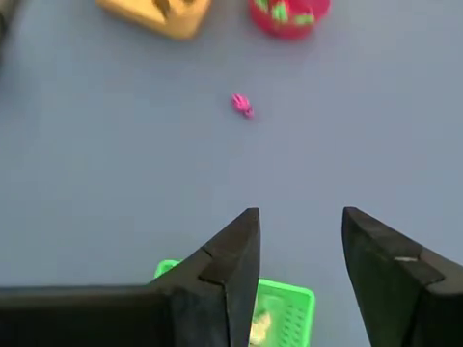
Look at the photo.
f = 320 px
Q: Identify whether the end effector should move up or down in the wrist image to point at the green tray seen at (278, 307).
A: down
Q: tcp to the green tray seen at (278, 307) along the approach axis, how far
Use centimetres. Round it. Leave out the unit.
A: 17
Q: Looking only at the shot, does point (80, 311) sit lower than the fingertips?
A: yes
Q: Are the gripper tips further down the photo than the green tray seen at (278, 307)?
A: no
